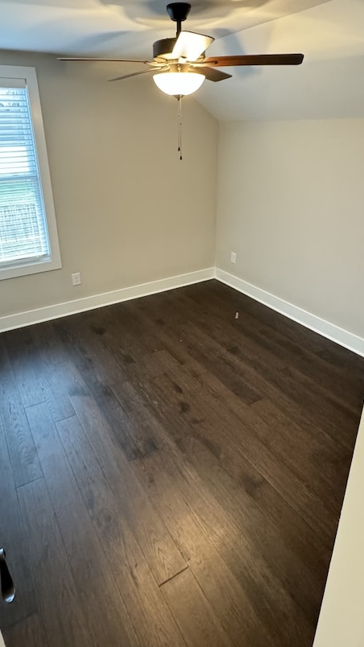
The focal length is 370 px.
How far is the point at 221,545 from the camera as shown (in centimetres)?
179

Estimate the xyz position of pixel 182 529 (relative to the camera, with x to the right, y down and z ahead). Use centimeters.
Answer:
(0, 91, 185)

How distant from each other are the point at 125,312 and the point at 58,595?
2.34 m

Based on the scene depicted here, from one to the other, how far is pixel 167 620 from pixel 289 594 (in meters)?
0.48

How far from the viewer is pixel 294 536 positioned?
1.84 m

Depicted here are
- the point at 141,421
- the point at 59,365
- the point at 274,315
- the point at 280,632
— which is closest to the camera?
the point at 280,632

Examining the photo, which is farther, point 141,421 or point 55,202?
point 55,202

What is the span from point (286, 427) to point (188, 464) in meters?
0.66

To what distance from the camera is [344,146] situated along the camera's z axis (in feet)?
8.68

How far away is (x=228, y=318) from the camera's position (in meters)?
3.56

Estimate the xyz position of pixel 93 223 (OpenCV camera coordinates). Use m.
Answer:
(-0.83, -0.94, 3.33)

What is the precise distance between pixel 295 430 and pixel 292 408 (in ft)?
0.65

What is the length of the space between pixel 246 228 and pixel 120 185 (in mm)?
1339

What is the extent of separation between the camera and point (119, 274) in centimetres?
373

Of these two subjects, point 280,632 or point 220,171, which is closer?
point 280,632

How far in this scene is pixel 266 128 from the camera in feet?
10.4

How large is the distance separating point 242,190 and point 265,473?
8.54 feet

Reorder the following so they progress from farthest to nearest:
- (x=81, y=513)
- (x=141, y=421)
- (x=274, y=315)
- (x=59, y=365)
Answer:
(x=274, y=315) → (x=59, y=365) → (x=141, y=421) → (x=81, y=513)

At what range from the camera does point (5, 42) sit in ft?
7.17

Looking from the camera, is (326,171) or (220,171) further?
(220,171)

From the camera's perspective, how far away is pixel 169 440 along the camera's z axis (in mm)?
2297

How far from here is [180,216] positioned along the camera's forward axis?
3.84 meters

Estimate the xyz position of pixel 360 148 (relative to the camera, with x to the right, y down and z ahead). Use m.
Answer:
(1.27, -1.25, 2.56)
